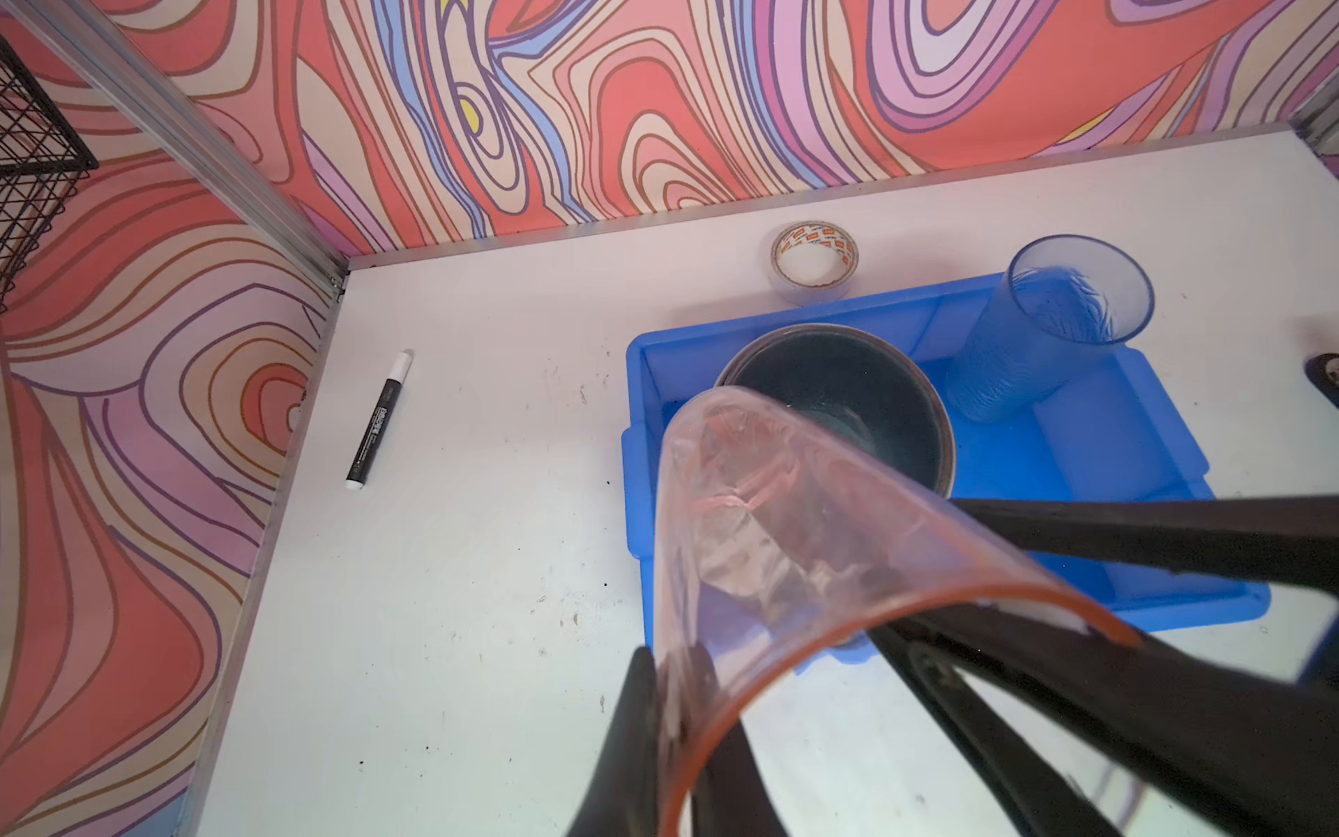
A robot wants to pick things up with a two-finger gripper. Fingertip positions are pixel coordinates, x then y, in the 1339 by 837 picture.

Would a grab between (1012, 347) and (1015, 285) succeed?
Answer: No

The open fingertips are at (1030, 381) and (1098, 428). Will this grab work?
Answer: No

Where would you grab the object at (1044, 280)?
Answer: [[981, 286], [1085, 381]]

